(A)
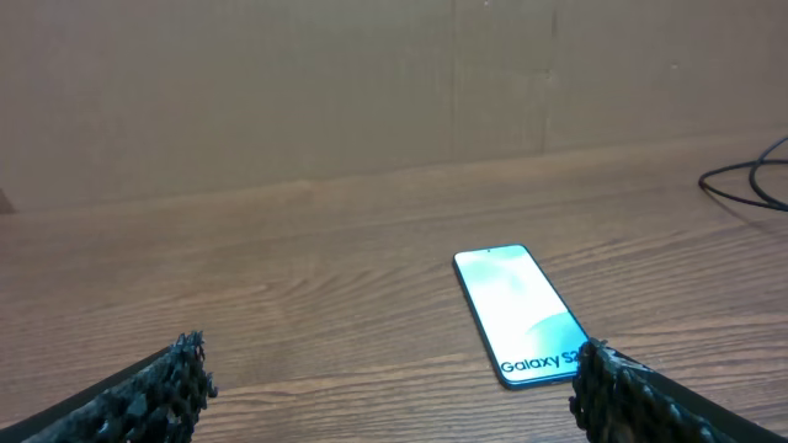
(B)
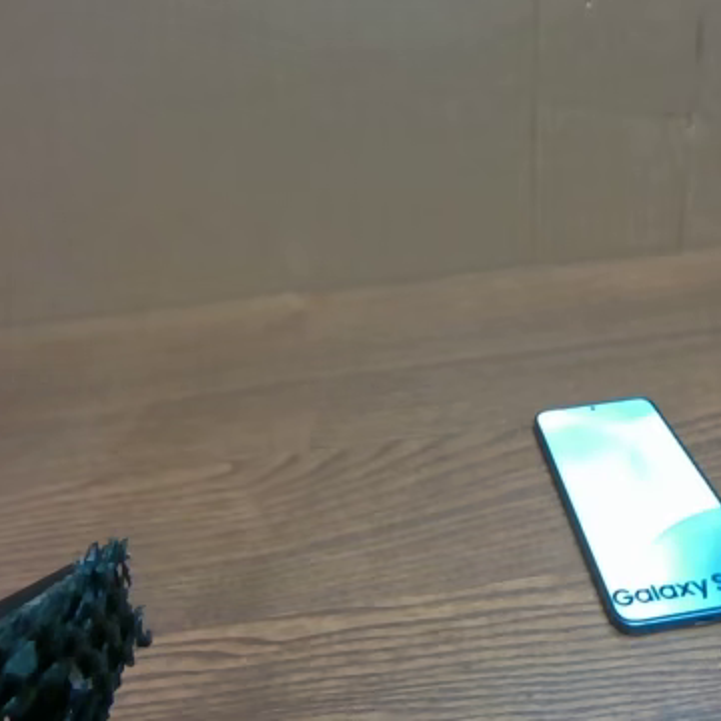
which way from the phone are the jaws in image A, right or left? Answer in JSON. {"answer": "left"}
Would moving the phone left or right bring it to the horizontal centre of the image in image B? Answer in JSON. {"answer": "left"}
